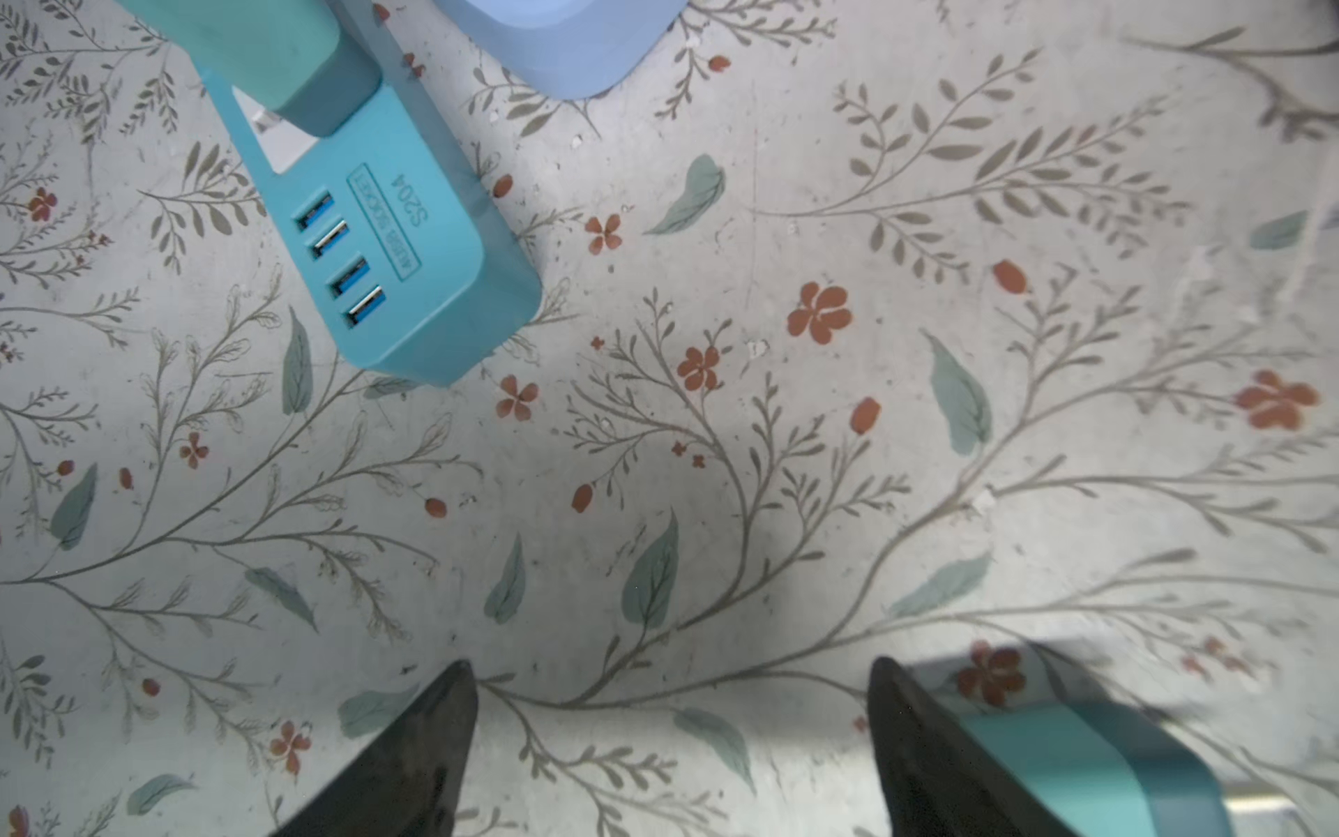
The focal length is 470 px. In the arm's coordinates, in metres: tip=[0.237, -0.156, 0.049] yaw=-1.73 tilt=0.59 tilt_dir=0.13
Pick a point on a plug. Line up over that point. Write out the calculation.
Plug: at (1086, 768)
Going straight down, the gripper lands at: (692, 625)
Offset right in the image ≈ 0.082 m
Offset up in the image ≈ -0.014 m
Image right, in the arm's axes = (cos(yaw), sin(yaw)) = (cos(-1.73), sin(-1.73)) = (-0.159, -0.987)
Image up, in the arm's axes = (-sin(yaw), cos(yaw)) = (0.987, -0.159)
Move = offset right × image right + offset up × image up = 0.082 × (-0.159, -0.987) + (-0.014) × (0.987, -0.159) = (-0.027, -0.079) m
Target = tip + move = (0.237, -0.156) + (-0.027, -0.079) = (0.210, -0.235) m
Distance to move = √((-0.027)² + (-0.079)²) = 0.083 m
Lined up before the move (within 0.02 m)? 0.083 ≥ 0.02, so no
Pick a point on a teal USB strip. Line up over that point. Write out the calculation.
Teal USB strip: at (405, 247)
Going straight down, the gripper lands at: (692, 625)
Offset right in the image ≈ -0.070 m
Offset up in the image ≈ 0.095 m
Image right, in the arm's axes = (cos(yaw), sin(yaw)) = (cos(-1.73), sin(-1.73)) = (-0.159, -0.987)
Image up, in the arm's axes = (-sin(yaw), cos(yaw)) = (0.987, -0.159)
Move = offset right × image right + offset up × image up = -0.070 × (-0.159, -0.987) + 0.095 × (0.987, -0.159) = (0.105, 0.054) m
Target = tip + move = (0.237, -0.156) + (0.105, 0.054) = (0.342, -0.102) m
Distance to move = √(0.105² + 0.054²) = 0.118 m
Lined up before the move (within 0.02 m)? 0.118 ≥ 0.02, so no
